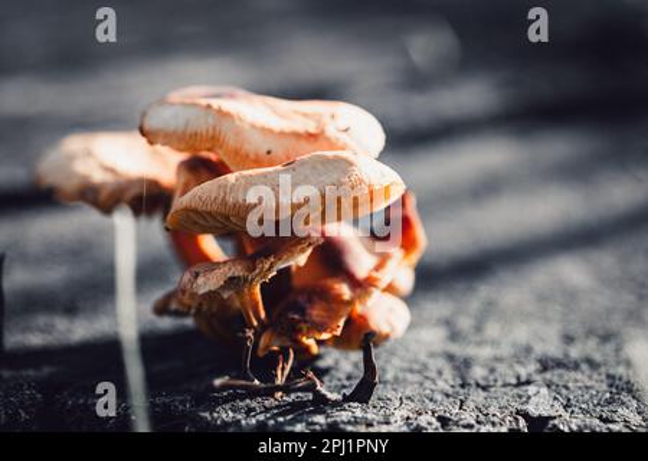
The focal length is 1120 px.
<question>How far away does the mushroom cluster near (x=271, y=265) sit from the point where this was shot?</question>
<answer>7.3in</answer>
<question>nearer the camera? the surface at (x=74, y=277) or the surface at (x=291, y=120)</question>
<answer>the surface at (x=291, y=120)</answer>
<question>If I'm looking through this camera, how far away is the mushroom cap near (x=258, y=127)?</question>
<answer>7.4in</answer>
<question>Where along the depth axis is the mushroom stem near (x=281, y=388), counting from the camera?</question>
<answer>7.6in</answer>
